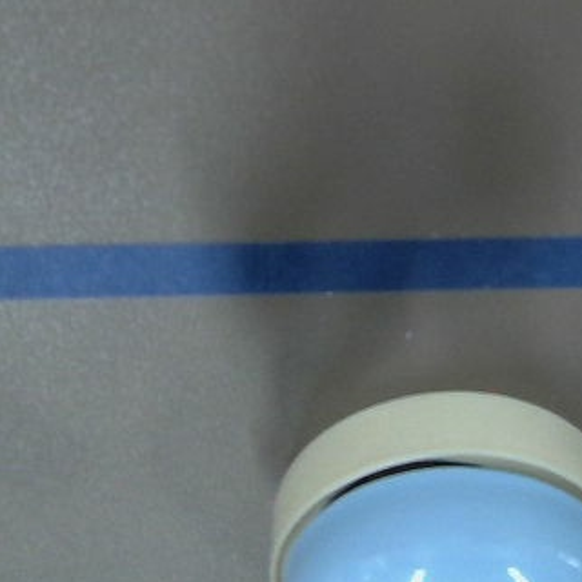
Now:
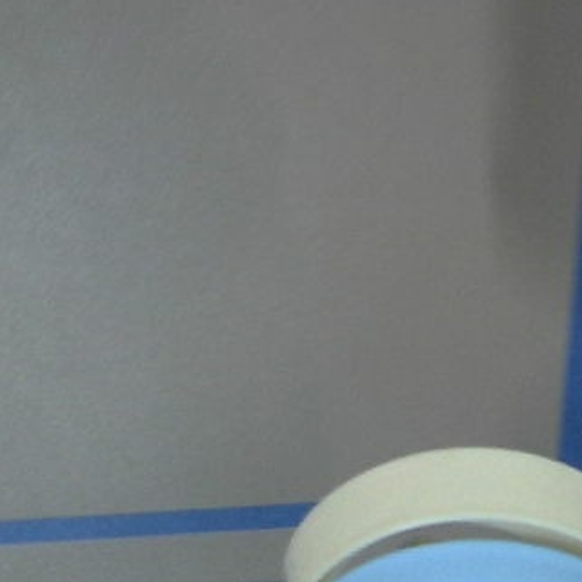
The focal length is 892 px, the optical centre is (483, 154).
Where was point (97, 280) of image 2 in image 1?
out of view
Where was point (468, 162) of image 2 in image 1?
out of view
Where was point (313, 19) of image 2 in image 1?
out of view
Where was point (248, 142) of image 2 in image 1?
out of view
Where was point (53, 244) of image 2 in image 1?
out of view
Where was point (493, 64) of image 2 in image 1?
out of view
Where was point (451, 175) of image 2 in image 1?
out of view
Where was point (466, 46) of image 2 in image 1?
out of view
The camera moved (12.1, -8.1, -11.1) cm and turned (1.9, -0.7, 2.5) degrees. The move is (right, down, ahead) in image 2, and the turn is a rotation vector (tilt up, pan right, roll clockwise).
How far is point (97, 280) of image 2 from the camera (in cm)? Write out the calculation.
Match in image 1: out of view, so can't triangulate
Depth by eye ≈ 20.8 cm
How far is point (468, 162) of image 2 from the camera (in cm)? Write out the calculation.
Match in image 1: out of view, so can't triangulate
Depth by eye ≈ 19.7 cm
